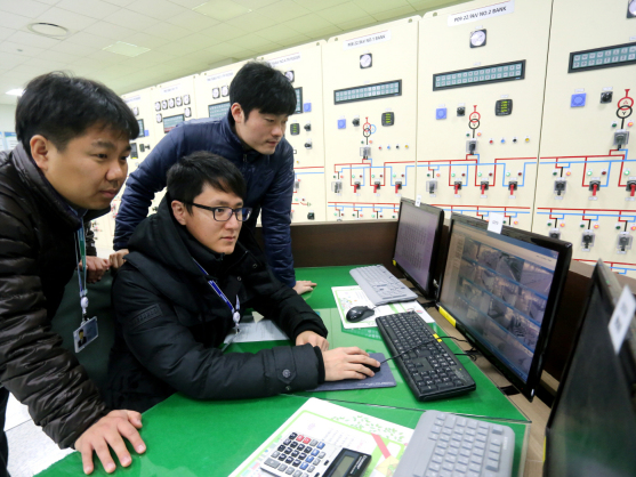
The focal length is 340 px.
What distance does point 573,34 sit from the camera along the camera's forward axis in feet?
7.00

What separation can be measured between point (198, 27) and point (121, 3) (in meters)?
1.00

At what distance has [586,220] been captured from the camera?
90.6 inches

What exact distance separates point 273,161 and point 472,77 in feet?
5.85

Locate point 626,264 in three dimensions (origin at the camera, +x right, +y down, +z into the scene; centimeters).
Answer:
(201, 17, 226)

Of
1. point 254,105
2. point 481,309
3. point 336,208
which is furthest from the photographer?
point 336,208

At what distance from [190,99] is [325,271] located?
10.2 ft

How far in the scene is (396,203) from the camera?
9.79 feet

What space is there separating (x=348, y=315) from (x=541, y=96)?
2133 mm

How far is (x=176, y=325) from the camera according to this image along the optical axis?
0.90m

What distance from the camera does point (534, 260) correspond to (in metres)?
0.71

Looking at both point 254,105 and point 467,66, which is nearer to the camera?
point 254,105

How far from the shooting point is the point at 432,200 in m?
2.79

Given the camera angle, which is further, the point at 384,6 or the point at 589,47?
the point at 384,6

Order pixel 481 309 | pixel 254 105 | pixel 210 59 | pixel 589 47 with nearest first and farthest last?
pixel 481 309 → pixel 254 105 → pixel 589 47 → pixel 210 59

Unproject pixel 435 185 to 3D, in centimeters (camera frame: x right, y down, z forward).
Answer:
(94, -43, 275)

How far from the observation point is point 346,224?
186 cm

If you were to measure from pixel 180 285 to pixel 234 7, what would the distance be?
4175 millimetres

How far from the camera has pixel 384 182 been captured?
2988mm

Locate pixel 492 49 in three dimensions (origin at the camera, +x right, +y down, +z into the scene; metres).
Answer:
(1.20, -1.30, 2.37)

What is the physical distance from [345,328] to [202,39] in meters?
5.19

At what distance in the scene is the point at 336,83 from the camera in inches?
118

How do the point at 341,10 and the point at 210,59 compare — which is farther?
the point at 210,59
